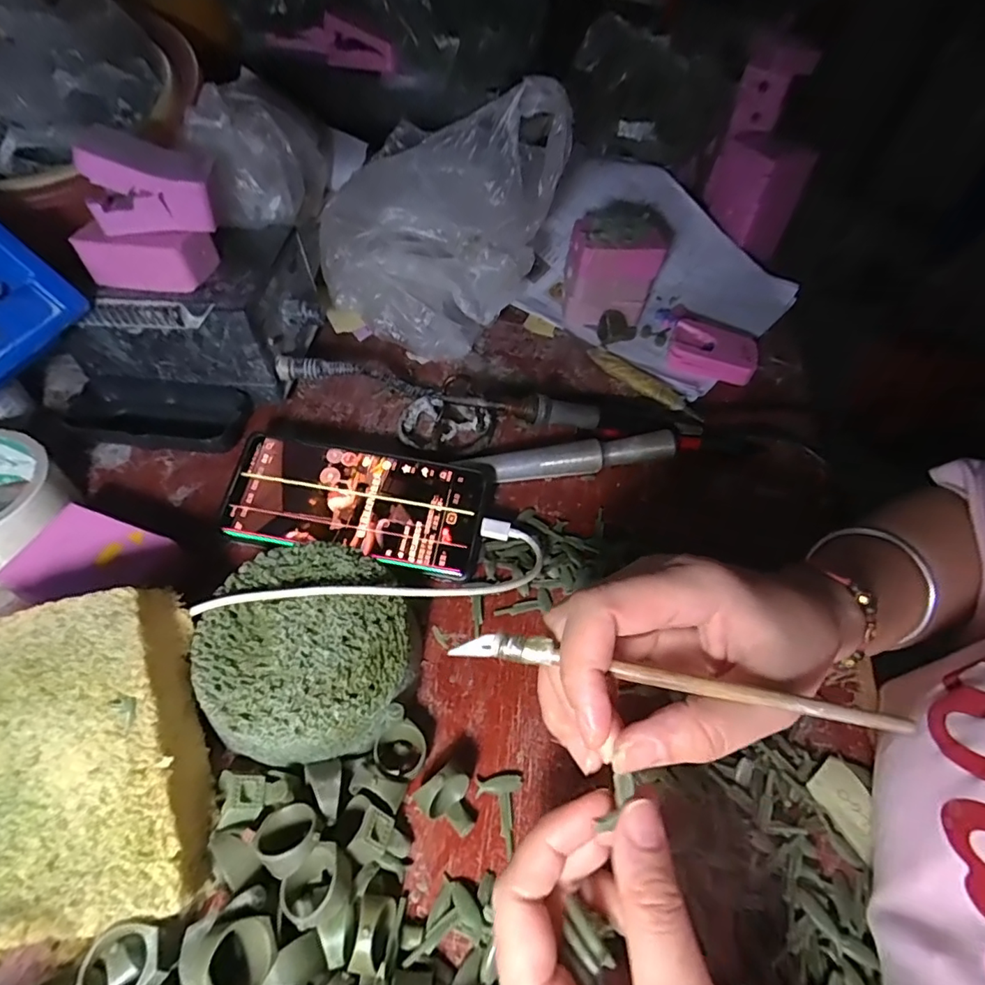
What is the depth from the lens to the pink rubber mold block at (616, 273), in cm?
46.1
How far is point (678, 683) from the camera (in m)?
0.19
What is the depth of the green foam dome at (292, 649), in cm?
27.4
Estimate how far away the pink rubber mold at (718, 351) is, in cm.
46.0
